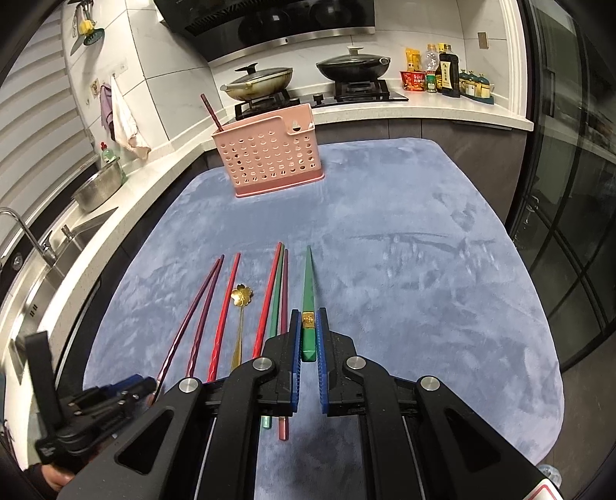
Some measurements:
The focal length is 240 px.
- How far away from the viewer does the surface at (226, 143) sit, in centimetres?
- 38.3cm
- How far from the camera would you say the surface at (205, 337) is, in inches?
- 10.3in
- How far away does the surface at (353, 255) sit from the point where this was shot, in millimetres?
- 303mm
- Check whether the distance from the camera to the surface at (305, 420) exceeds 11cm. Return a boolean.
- true
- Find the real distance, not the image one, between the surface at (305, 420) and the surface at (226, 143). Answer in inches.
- 17.2in
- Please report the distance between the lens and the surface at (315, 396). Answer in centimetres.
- 19.4cm
